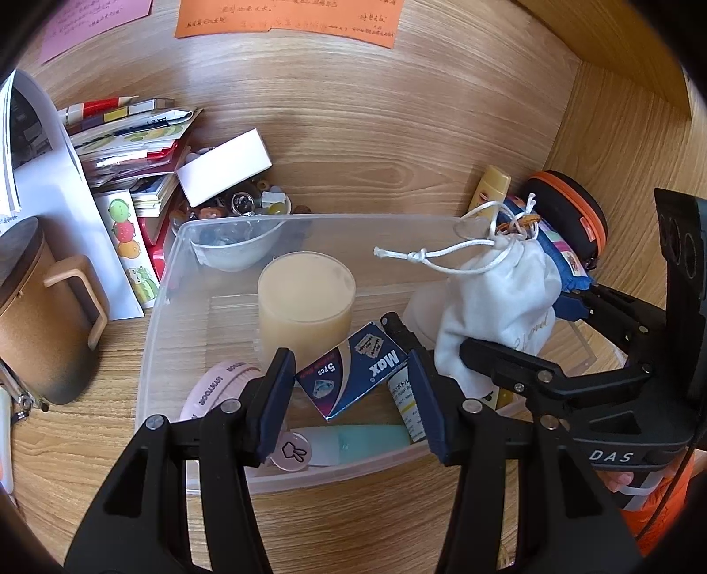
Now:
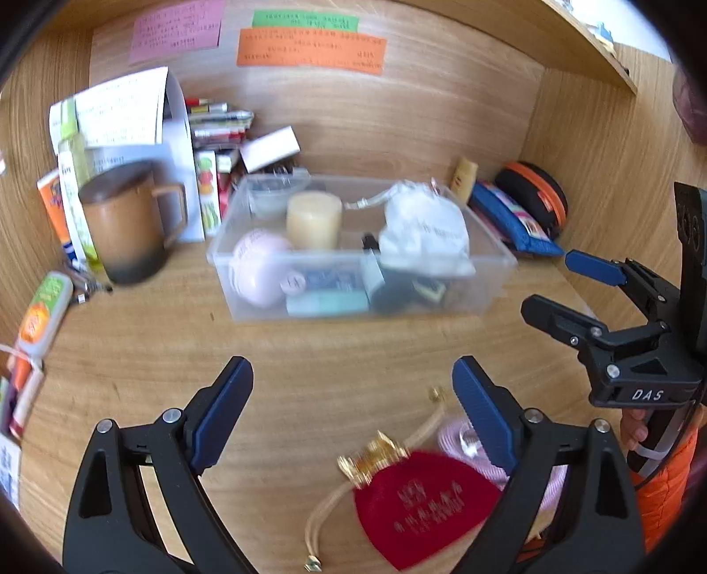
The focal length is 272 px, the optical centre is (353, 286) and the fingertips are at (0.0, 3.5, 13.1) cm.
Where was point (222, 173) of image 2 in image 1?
[149, 218]
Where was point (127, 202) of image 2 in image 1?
[11, 312]
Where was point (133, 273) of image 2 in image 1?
[64, 392]
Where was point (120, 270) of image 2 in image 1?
[47, 393]
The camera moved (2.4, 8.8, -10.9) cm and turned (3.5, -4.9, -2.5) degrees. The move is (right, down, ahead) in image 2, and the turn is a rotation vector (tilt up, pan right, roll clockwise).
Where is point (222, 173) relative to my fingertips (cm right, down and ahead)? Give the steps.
Same point in image 1: (149, 218)
Lens distortion: too large to triangulate
Depth by eye ~ 26.9 cm
Right of the camera ~ -15.2 cm
Down from the camera ~ -13.0 cm
Offset = (right, down, depth) - fingertips = (-15.2, -13.0, 26.9) - (0.0, 3.5, 13.1) = (-15.2, -16.5, 13.8) cm
Between the fingers? no
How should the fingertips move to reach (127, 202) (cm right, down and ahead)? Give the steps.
Same point in image 1: (11, 312)
Lens distortion: too large to triangulate
Depth by eye ~ 17.5 cm
Right of the camera ~ -20.6 cm
Down from the camera ~ -7.7 cm
Offset = (right, down, depth) - fingertips = (-20.6, -7.7, 17.5) - (0.0, 3.5, 13.1) = (-20.6, -11.2, 4.4) cm
Between the fingers? no
